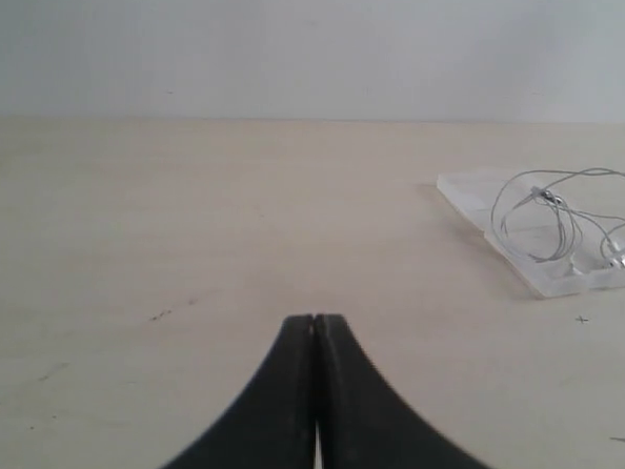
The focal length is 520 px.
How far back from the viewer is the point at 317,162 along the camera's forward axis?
1.959 ft

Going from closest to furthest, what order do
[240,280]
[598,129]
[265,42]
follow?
[240,280] → [265,42] → [598,129]

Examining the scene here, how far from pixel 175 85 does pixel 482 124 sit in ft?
1.394

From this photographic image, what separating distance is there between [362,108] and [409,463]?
0.666m

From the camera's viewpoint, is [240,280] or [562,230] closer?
[240,280]

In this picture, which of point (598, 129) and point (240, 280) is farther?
point (598, 129)

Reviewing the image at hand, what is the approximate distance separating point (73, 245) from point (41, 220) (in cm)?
5.1

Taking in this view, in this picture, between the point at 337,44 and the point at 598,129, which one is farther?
the point at 598,129

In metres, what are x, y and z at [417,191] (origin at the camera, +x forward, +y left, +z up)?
(0.560, -0.113, 0.046)

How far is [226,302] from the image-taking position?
393 mm

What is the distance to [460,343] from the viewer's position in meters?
0.382

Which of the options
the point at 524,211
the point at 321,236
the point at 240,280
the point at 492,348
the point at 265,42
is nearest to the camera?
the point at 492,348

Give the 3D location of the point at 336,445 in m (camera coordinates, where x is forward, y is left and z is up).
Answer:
(0.072, -0.003, -0.029)

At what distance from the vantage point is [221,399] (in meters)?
0.324

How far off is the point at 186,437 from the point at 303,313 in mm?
130

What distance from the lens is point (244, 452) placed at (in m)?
0.067

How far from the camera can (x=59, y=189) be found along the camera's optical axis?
1.646ft

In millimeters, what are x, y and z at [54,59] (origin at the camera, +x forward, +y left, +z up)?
(589, 296, 201)

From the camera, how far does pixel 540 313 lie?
0.415 meters

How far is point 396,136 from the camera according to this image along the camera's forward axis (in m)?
0.679

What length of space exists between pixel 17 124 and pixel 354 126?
41.2cm

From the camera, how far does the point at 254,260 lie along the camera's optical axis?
1.439 ft

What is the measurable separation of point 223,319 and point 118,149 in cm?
29.6
